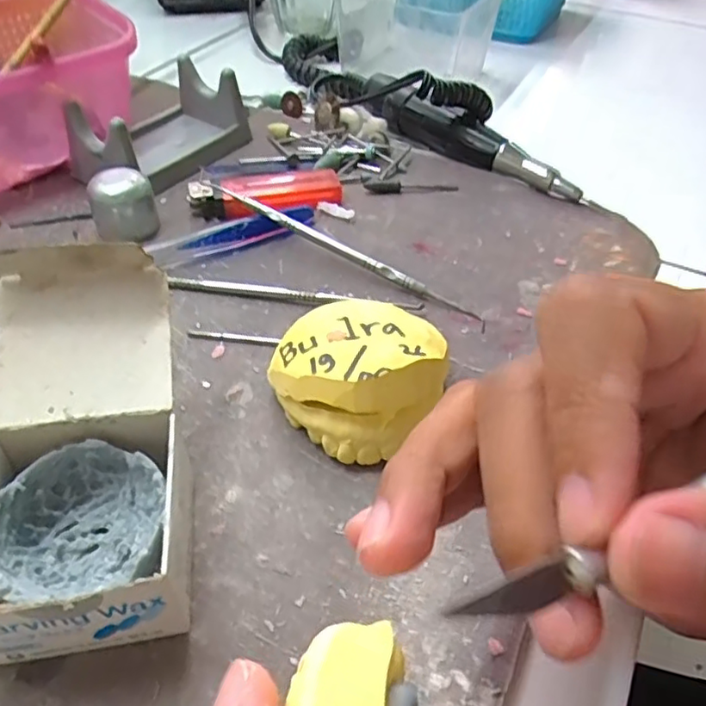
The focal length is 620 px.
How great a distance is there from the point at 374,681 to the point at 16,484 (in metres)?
0.13

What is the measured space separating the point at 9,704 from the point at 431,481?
5.13 inches

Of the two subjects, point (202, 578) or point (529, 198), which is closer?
point (202, 578)

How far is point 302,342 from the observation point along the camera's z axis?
0.722 ft

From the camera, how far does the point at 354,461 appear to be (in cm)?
21.4

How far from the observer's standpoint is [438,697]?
0.549ft

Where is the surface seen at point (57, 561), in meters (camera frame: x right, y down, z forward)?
(-0.084, 0.059, 0.177)

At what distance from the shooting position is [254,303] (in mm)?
277

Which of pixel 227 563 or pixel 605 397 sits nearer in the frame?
pixel 605 397

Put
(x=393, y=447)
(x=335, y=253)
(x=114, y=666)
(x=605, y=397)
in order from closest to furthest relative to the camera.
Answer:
(x=605, y=397), (x=114, y=666), (x=393, y=447), (x=335, y=253)

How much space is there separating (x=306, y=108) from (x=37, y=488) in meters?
0.33

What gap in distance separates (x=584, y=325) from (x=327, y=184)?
0.24 metres

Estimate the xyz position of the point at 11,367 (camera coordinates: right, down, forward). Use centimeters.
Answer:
(-10.5, 0.4, 19.2)

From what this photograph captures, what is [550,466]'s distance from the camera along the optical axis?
0.11 m

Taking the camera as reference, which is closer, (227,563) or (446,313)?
(227,563)

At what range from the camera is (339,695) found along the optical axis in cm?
9.4

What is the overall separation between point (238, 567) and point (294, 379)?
0.06 meters

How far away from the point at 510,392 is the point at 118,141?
269 mm

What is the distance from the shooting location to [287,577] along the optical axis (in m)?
0.19

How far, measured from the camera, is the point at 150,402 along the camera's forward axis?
188 millimetres

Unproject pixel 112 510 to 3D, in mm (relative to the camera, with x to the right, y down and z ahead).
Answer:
(-74, 48, 190)

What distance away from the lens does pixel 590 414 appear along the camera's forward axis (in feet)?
0.35

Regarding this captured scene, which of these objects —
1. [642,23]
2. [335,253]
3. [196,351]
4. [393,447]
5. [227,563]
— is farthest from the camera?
[642,23]
